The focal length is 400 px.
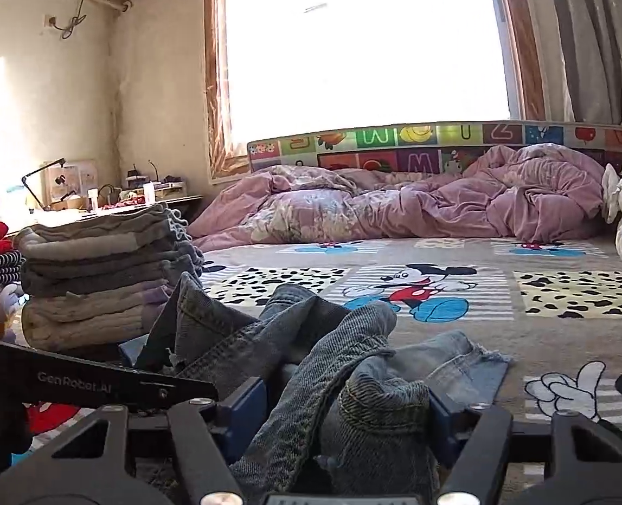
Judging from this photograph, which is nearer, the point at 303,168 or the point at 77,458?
the point at 77,458

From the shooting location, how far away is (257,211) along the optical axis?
1.553 m

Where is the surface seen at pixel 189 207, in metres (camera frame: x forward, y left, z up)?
(2.030, 0.630, 0.241)

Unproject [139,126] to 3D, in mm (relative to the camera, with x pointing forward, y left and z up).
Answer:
(2146, 1007, 752)

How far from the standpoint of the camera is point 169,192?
1940 mm

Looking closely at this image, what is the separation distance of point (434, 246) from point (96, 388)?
101.5cm

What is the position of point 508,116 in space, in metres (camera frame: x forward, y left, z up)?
(1.502, -0.820, 0.598)

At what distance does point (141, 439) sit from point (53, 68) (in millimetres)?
2449

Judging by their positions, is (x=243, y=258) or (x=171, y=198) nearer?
(x=243, y=258)

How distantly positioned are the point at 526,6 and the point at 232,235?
1531mm

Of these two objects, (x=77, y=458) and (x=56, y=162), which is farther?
(x=56, y=162)

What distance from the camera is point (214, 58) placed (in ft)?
6.187

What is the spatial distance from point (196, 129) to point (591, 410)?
6.821ft

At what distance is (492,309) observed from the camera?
1.694 feet

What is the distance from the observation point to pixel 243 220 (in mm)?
1525

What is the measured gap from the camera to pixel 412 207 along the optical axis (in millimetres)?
1267

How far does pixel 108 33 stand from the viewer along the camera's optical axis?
2097mm

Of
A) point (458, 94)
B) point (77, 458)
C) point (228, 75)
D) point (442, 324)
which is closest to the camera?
point (77, 458)

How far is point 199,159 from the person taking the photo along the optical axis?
2010 mm

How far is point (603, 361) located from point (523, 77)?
1446 mm

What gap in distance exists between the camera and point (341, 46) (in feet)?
5.585

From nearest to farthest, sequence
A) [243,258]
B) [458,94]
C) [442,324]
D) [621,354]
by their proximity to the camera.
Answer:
[621,354], [442,324], [243,258], [458,94]

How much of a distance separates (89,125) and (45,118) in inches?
12.84
